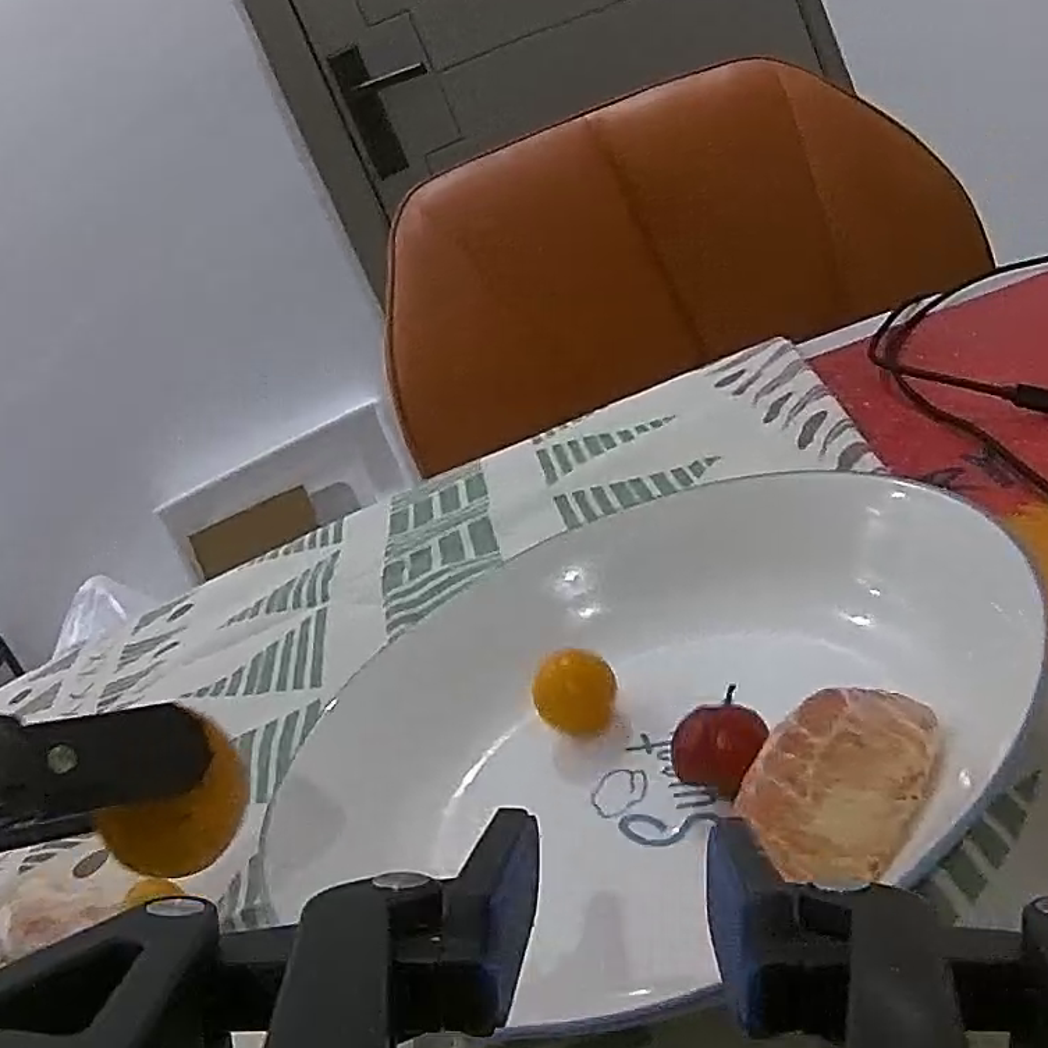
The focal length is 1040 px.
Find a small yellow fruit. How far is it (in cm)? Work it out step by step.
Pixel: (575, 693)
Edges: (566, 736), (581, 649)
Size in pixels = √((581 − 566)² + (736 − 649)²) = 88 px
True size ≈ 2.4 cm
Depth = focal length × true size ÷ size in pixels = 1040 × 2.4 ÷ 88 = 28.4 cm
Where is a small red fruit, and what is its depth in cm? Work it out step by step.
Pixel: (718, 738)
Edges: (692, 786), (736, 704)
Size in pixels = √((736 − 692)² + (786 − 704)²) = 93 px
True size ≈ 2.2 cm
Depth = focal length × true size ÷ size in pixels = 1040 × 2.2 ÷ 93 = 24.6 cm
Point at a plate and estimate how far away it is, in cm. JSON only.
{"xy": [864, 561], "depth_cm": 27.6}
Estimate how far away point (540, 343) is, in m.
0.739
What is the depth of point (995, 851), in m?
0.202
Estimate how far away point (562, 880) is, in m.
0.243
